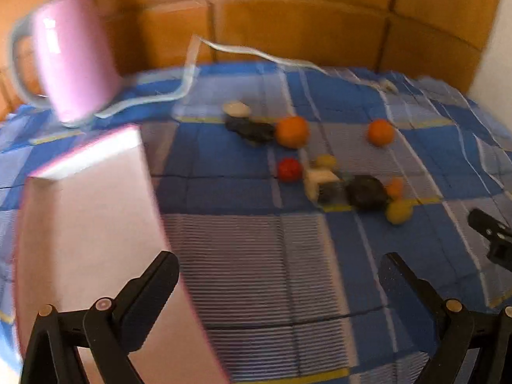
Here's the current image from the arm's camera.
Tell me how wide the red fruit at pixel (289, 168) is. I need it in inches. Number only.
1.0
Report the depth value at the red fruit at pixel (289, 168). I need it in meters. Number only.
0.248
